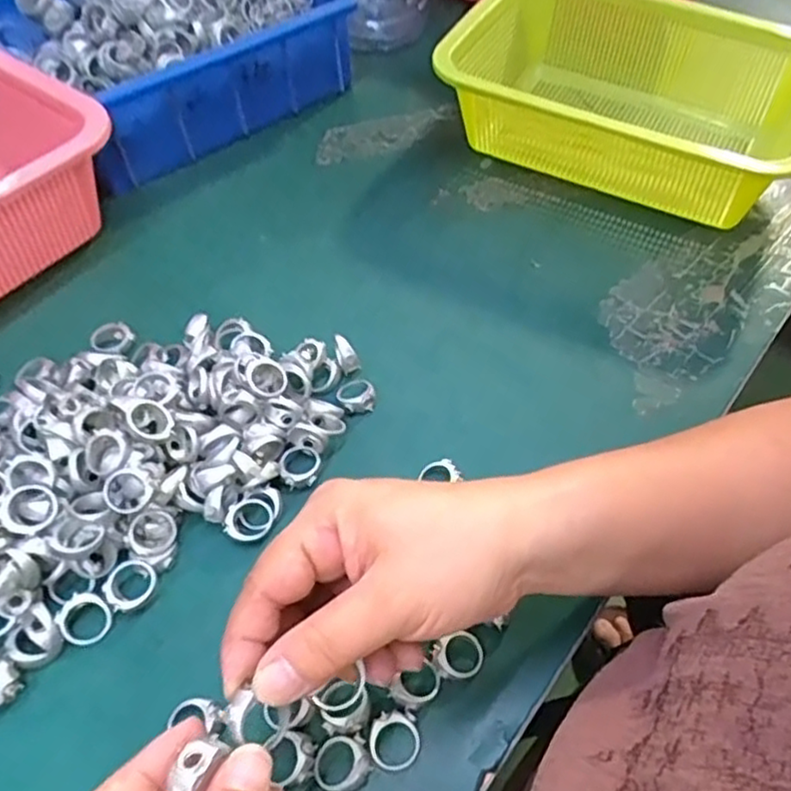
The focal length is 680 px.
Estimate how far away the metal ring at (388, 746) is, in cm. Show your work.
Endpoints: (394, 710), (394, 773)
True size ≈ 2.7 cm
Apparent size = 773 - 710 = 63 px
Depth = focal length · true size / apparent size = 680 · 2.7 / 63 = 29.1 cm
